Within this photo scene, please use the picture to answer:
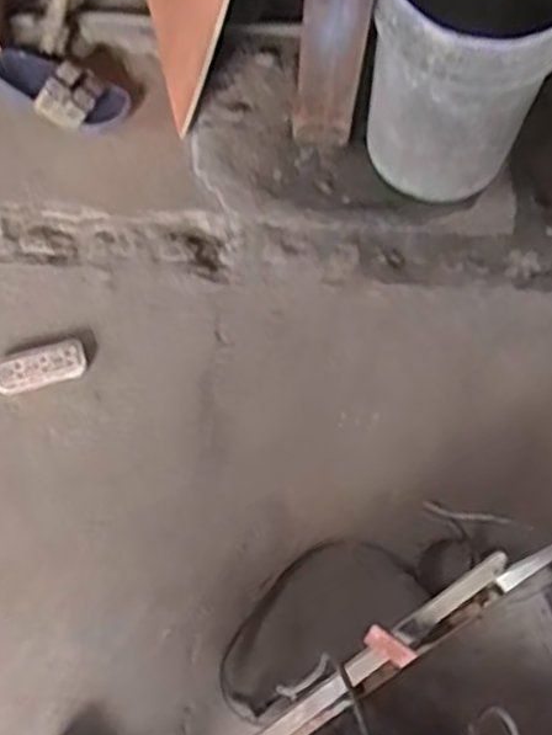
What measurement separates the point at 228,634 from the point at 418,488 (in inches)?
14.32

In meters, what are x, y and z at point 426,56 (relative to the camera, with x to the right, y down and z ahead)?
(0.206, -0.422, 1.194)

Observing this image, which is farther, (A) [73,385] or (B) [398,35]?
(A) [73,385]

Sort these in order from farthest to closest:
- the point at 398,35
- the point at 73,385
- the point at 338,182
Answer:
the point at 338,182, the point at 73,385, the point at 398,35

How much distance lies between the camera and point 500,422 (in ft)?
4.364

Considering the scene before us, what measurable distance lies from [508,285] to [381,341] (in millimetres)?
245

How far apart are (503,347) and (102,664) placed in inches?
31.12

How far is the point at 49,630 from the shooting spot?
1.223 metres

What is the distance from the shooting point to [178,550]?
4.165ft

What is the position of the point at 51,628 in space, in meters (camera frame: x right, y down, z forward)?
(-0.327, 0.380, 1.224)

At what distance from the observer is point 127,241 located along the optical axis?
1441 millimetres

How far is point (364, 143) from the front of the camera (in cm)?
149.0

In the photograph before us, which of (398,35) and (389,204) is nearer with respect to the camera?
(398,35)

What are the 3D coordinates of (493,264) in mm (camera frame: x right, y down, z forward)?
(368, -173, 1451)

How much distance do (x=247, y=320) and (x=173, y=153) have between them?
339 millimetres

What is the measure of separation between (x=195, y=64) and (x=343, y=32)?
9.61 inches

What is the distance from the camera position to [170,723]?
1.191m

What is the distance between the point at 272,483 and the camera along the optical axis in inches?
51.53

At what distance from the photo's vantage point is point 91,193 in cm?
152.2

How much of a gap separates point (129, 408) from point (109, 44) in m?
0.704

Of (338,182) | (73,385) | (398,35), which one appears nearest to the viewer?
(398,35)

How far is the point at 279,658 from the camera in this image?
1.232 m
